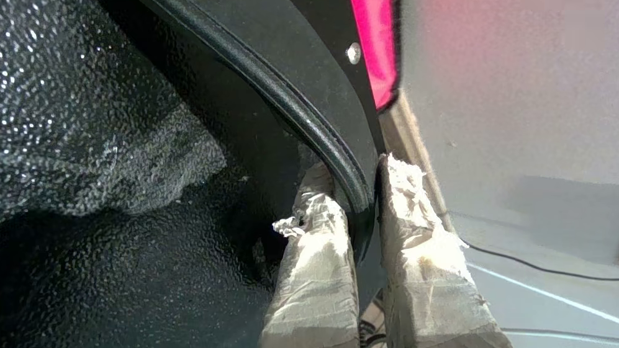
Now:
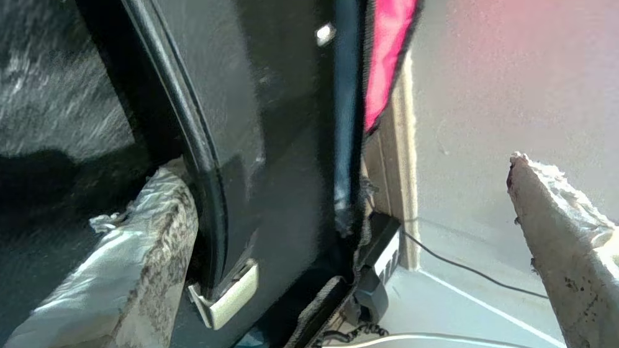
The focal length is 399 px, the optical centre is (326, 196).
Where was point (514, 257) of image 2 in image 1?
[550, 240]
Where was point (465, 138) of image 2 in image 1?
[465, 128]
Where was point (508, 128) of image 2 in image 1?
[502, 112]
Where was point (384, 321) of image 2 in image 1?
hidden
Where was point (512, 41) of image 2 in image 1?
[476, 29]
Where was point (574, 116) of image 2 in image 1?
[560, 90]
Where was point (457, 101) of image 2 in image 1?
[447, 94]
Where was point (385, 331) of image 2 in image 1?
hidden
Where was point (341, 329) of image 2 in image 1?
hidden
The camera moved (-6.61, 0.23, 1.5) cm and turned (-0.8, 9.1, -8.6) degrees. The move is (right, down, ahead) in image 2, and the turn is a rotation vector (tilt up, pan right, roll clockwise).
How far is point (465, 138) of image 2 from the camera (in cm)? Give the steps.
In image 1: (465, 128)
Lens distortion: small
Without the rotation = (465, 128) rotated by (0.8, -9.1, 8.6) degrees = (406, 141)
Shift in x = 406 - 465 = -59 px
Pixels from centre = 406 - 326 = 80 px
Depth = (focal length * move right - pixels from centre * move ahead) / shift = (399 * (-6.61) - 80 * 1.5) / (-59) = (-2637.39 - 120) / (-59) = -2757.39 / (-59) = 46.7 cm
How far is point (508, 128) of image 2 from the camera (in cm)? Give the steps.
In image 1: (502, 112)
Lens distortion: small
Without the rotation = (502, 112) rotated by (0.8, -9.1, 8.6) degrees = (441, 132)
Shift in x = 441 - 508 = -67 px
Pixels from centre = 441 - 326 = 115 px
Depth = (focal length * move right - pixels from centre * move ahead) / shift = (399 * (-6.61) - 115 * 1.5) / (-67) = (-2637.39 - 172.5) / (-67) = -2809.89 / (-67) = 41.9 cm
